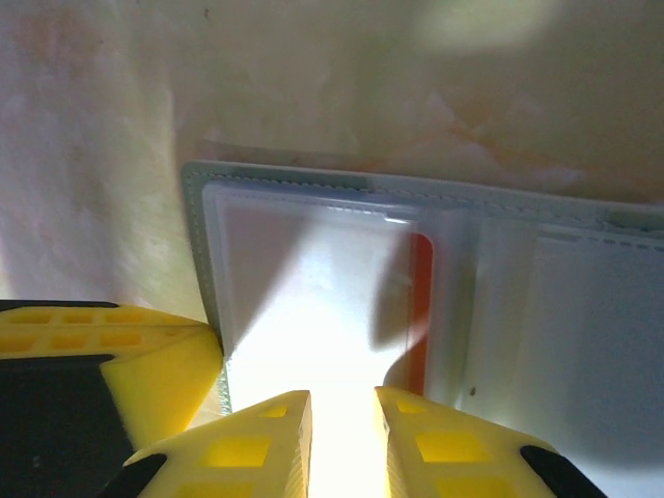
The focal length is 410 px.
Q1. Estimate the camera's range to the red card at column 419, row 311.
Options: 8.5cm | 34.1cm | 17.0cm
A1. 8.5cm

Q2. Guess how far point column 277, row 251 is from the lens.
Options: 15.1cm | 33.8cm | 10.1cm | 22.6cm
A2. 10.1cm

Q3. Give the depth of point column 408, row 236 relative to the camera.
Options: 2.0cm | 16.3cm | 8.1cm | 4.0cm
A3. 8.1cm

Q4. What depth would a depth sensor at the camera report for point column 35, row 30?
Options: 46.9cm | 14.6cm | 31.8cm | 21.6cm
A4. 14.6cm

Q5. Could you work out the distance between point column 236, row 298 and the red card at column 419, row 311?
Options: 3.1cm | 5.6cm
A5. 5.6cm

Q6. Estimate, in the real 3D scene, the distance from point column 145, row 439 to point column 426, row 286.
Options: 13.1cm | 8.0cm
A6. 8.0cm

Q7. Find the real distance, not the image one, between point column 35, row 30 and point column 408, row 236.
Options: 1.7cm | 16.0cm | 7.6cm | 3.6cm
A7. 16.0cm

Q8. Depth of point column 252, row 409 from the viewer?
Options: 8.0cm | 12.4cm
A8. 8.0cm

